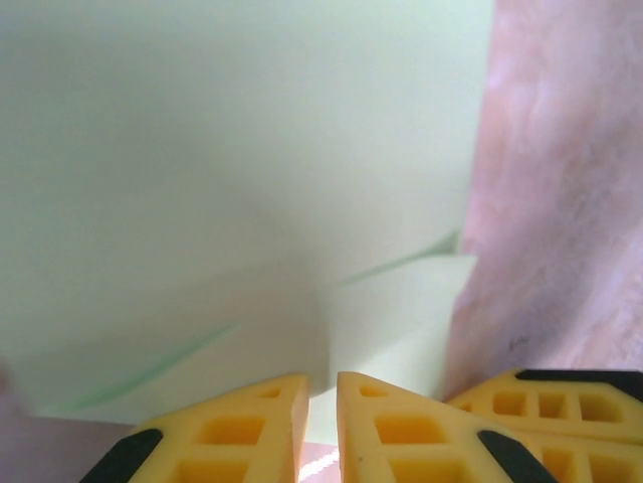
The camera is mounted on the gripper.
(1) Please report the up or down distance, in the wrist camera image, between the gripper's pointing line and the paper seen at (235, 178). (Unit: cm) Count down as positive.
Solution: -5.3
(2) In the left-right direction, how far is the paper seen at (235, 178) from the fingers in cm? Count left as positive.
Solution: 1.4
